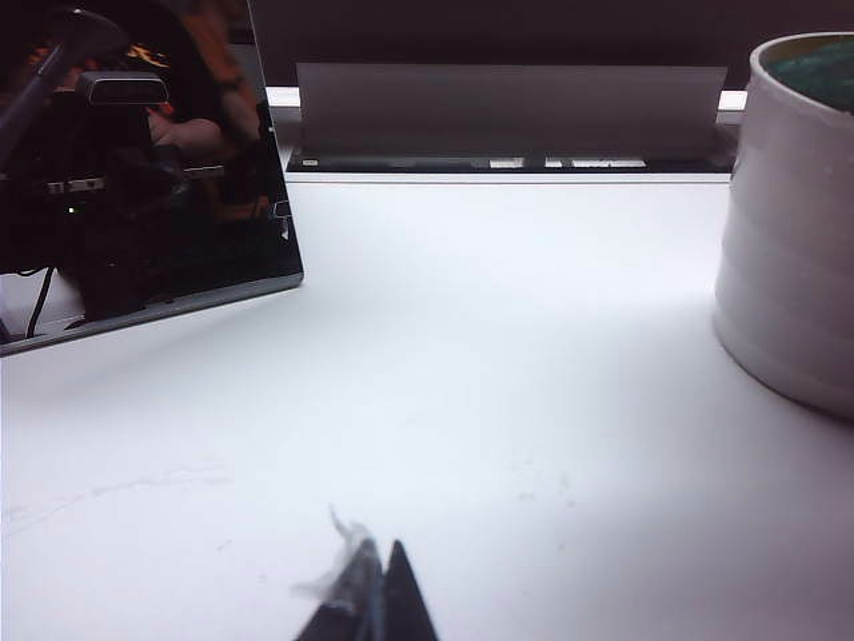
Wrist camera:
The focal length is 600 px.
you're the gripper. is the white ribbed pot at (x=783, y=314) less than 350 mm from your fingertips? Reply YES or NO.

YES.

